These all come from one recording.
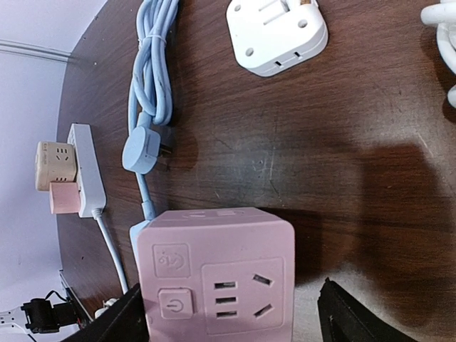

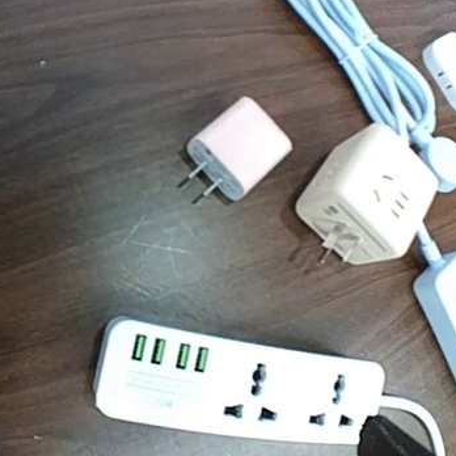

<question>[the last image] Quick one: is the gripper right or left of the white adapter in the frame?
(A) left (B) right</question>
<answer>A</answer>
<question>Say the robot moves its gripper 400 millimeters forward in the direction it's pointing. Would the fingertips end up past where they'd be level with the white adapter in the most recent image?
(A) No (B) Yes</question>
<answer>B</answer>
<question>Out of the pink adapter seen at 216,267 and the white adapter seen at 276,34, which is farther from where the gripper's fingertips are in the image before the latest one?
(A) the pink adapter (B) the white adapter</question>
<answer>B</answer>
